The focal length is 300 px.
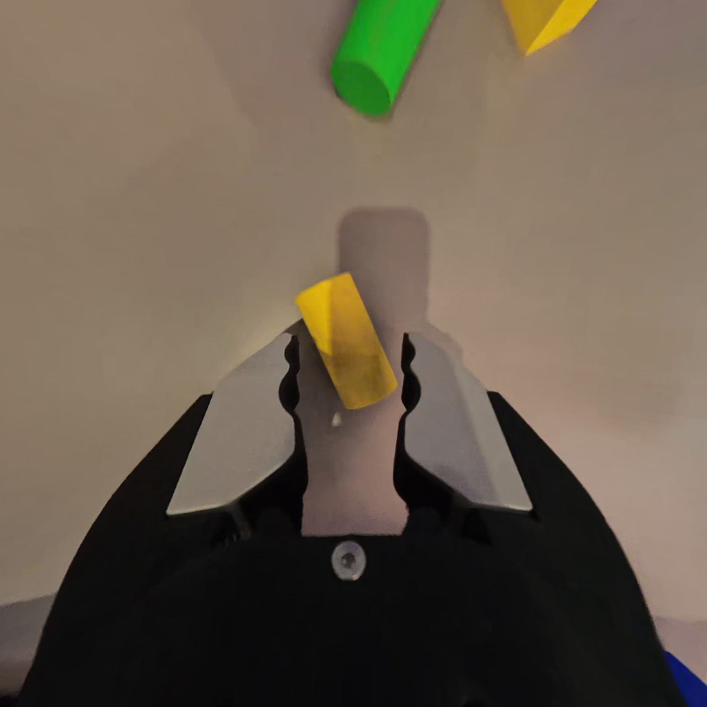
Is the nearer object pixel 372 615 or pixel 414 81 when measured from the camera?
pixel 372 615

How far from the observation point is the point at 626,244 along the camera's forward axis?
167 mm

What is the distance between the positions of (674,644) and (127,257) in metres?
0.426

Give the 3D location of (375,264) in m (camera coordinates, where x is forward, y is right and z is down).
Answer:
(0.161, 0.012, -0.048)

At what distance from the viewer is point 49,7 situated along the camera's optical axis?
136 millimetres

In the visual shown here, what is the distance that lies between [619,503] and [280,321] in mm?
239

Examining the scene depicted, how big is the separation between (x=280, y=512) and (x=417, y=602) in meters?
0.030

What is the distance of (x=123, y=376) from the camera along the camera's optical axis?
0.524 feet

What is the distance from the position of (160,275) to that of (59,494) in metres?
0.135

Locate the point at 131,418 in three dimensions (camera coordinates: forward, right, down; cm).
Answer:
(16.3, -12.2, 3.6)

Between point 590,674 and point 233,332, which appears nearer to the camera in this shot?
point 590,674

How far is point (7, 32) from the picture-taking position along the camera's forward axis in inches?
5.37

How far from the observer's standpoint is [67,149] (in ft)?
0.473

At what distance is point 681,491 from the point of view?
0.190 m

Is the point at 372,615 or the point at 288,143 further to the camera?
the point at 288,143

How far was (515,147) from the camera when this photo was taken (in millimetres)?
157

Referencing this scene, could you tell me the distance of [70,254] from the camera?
15.0cm

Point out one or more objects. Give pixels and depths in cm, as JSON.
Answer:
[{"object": "counter", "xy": [153, 191], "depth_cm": 14.9}, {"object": "yellow pillar", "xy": [346, 340], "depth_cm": 13.7}]
